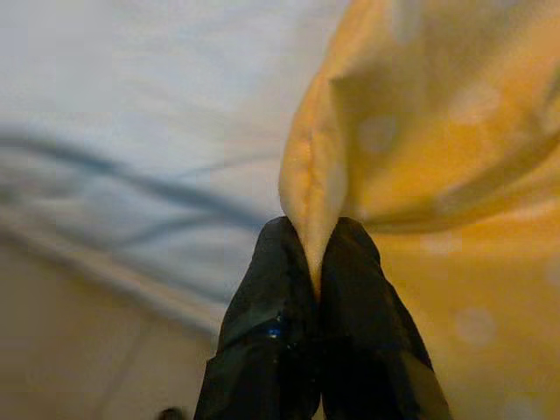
Operator: For this image, is the camera closer to the spot at <63, 220> or not, when compared with the spot at <330, 255>?
(A) No
(B) Yes
Robot: A
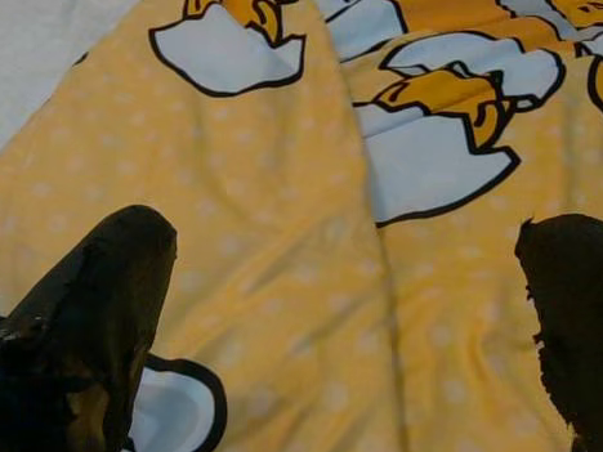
Operator: For this image, is the camera closer to the spot at <327, 298> or not, when compared with the spot at <351, 428>?
(A) No
(B) Yes
Robot: A
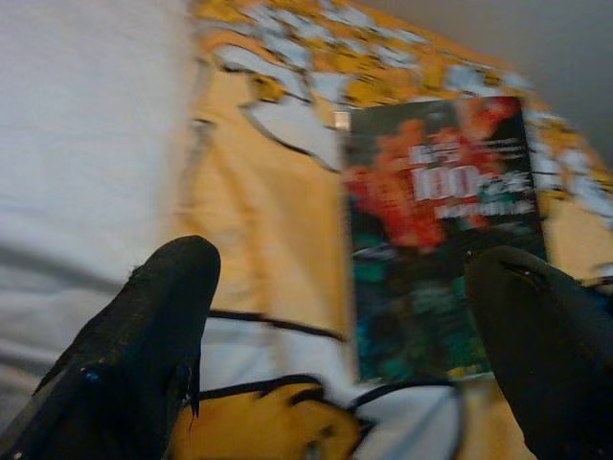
Operator: For this image, is the camera closer to the spot at <58, 199> or not, when compared with the spot at <388, 84>?
(A) Yes
(B) No
Robot: A
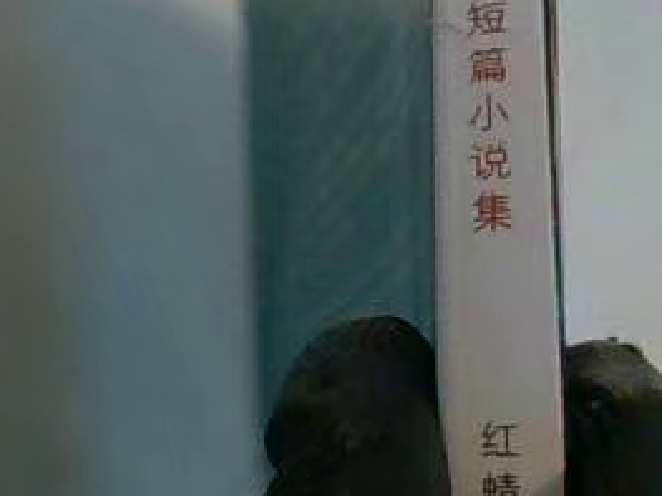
Operator: For this image, is the camera closer to the spot at <471, 195> or not, when compared with the spot at <119, 373>?
(A) Yes
(B) No
Robot: A
